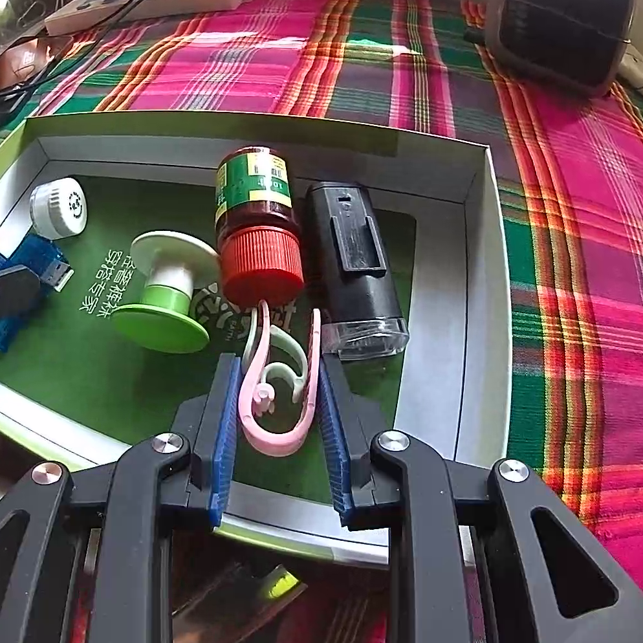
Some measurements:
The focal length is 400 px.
**Question:** If you pan a magnifier upward starting at the photo's bottom edge, which of the red-capped bottle at <257, 228> or the pink clip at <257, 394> does it pass over first?
**Answer:** the pink clip

**Question:** Trimming the picture strip by strip from its top, does the pink clip survive longer than the red-capped bottle at <257, 228>?
**Answer:** yes

**Question:** Should someone behind the camera, looking the same way, grab the box at <433, 184> with their right or left hand to avoid reaching across their body?
**Answer:** right

